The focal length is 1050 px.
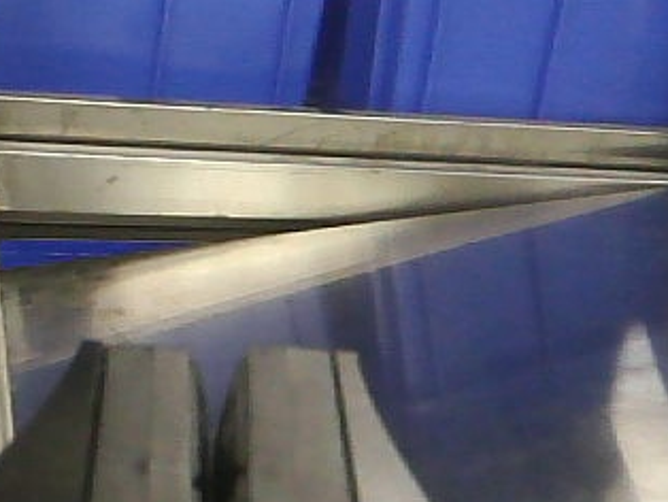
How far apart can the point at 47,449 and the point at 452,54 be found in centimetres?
71.8

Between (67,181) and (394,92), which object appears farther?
(394,92)

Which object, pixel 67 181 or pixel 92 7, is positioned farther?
pixel 92 7

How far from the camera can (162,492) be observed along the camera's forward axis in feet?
0.29

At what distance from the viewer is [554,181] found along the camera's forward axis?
776 millimetres

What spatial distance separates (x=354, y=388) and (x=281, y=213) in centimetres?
58.8

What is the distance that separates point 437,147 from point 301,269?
0.595 ft

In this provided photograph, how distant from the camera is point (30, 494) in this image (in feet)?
0.28

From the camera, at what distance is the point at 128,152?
0.65 metres

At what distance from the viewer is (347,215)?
0.71 metres

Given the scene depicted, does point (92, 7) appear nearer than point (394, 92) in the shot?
Yes

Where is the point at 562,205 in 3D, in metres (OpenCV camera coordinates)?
(0.155, -0.032, 0.755)

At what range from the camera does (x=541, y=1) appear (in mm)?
791

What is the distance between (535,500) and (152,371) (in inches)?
12.35

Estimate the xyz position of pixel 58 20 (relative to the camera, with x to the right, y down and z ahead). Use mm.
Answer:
(-192, -162, 716)

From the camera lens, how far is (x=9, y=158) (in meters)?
0.61

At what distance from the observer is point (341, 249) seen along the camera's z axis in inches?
26.09

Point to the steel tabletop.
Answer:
(486,366)
